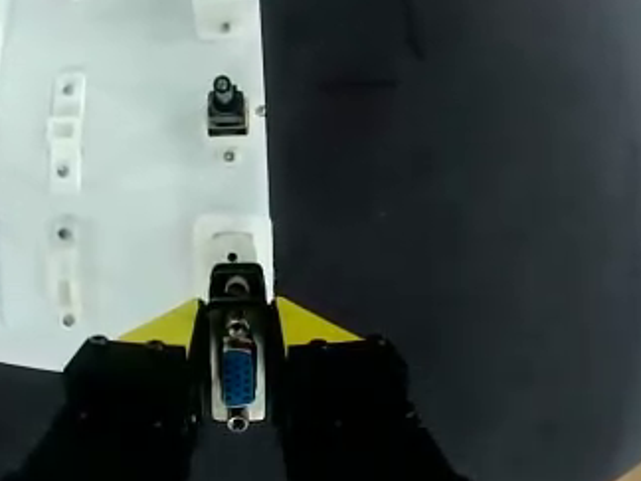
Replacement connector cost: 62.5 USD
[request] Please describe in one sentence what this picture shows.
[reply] A black gripper with yellow parts holds a connector with a blue face near a white board fitted with several small mounts, all above a dark surface.
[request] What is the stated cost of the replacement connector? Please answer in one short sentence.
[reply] The replacement connector costs 62.5 USD.
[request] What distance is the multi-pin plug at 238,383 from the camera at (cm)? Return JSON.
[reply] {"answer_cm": 10.7}
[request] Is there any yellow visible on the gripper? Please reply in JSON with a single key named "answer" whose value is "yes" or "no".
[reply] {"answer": "yes"}
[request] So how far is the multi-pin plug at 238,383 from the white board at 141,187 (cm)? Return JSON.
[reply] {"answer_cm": 10.8}
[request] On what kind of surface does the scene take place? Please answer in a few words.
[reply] A dark, plain, flat surface.
